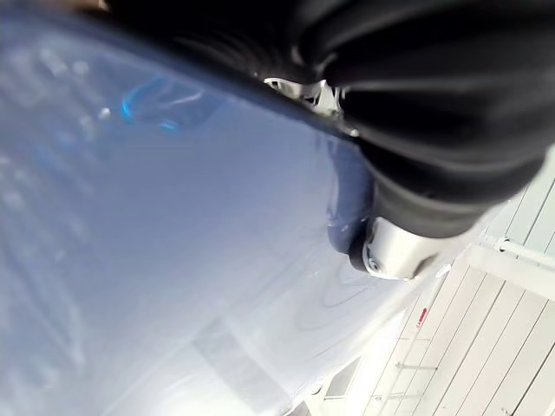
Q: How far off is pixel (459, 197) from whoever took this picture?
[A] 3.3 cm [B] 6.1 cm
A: [B]
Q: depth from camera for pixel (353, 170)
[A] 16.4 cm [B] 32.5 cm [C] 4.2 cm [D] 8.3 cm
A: [D]
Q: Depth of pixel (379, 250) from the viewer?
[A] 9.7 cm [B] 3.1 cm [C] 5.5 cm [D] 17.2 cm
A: [A]
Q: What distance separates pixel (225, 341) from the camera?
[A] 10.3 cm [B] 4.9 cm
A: [A]
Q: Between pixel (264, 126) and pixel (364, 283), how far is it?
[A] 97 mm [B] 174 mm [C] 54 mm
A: [A]
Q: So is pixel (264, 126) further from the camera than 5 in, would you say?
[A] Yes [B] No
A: [B]
